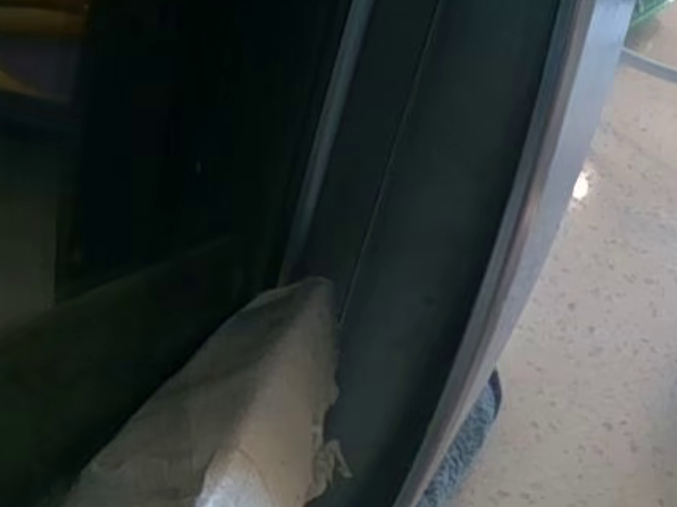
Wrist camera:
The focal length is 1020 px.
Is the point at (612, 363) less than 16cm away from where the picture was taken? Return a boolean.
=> false
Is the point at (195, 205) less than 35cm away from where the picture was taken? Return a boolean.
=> true
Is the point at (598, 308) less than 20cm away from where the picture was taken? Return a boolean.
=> false
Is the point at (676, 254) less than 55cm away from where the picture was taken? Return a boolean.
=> true
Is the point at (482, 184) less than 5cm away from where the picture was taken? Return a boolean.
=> false
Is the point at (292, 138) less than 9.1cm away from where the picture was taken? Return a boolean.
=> false
